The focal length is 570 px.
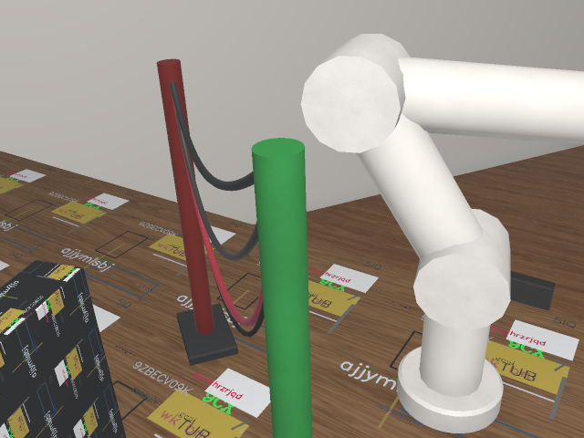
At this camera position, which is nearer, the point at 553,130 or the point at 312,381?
the point at 553,130

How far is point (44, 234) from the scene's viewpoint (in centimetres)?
110.7

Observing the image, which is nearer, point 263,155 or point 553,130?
point 263,155

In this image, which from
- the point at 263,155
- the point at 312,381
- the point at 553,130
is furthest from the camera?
the point at 312,381

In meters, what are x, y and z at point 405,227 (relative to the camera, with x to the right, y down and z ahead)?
(0.117, 0.009, 0.591)

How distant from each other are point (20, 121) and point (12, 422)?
2.21 m

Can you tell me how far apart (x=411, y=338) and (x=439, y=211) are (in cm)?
30.0

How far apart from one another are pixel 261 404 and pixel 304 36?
229.4 cm

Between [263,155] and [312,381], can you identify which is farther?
[312,381]

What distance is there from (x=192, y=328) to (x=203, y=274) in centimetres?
10.5

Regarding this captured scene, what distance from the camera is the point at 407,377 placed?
27.34 inches

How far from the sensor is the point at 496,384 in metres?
0.68

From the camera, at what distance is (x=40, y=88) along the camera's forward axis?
7.643ft

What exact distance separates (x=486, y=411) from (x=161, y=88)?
518 millimetres

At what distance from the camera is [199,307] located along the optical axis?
0.78 metres

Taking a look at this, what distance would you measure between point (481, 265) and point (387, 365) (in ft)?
0.85

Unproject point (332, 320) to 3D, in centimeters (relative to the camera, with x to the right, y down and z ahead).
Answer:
(6.0, 15.1, 84.7)

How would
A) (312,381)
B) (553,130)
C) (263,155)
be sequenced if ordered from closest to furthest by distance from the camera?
(263,155), (553,130), (312,381)

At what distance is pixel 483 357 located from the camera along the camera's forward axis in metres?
0.65

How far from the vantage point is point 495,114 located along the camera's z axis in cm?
54.8

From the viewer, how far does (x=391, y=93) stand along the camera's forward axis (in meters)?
0.51

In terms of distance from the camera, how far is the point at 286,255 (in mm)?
297

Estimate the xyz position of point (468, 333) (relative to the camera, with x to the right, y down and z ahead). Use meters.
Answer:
(0.189, 0.123, 0.621)
